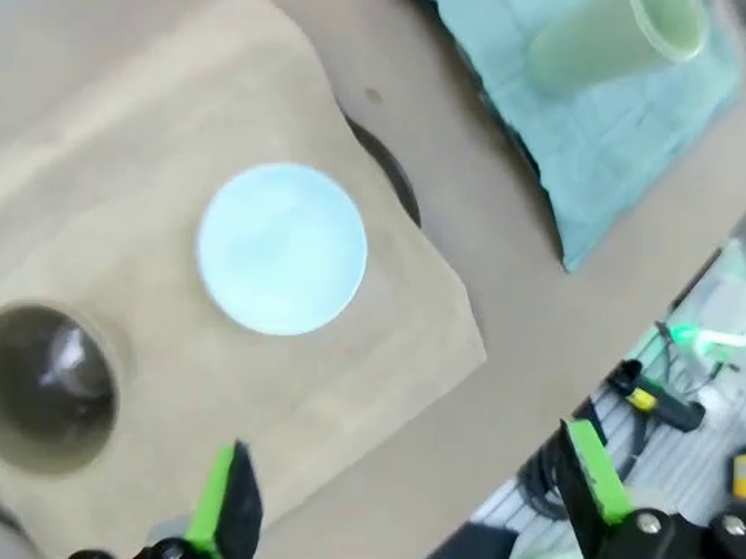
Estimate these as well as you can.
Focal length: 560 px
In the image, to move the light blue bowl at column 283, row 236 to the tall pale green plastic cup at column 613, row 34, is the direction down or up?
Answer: up
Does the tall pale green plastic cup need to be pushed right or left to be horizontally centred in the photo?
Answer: left
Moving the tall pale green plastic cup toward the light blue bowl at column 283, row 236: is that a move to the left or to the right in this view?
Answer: left
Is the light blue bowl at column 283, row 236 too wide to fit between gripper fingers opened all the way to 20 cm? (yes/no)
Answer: no
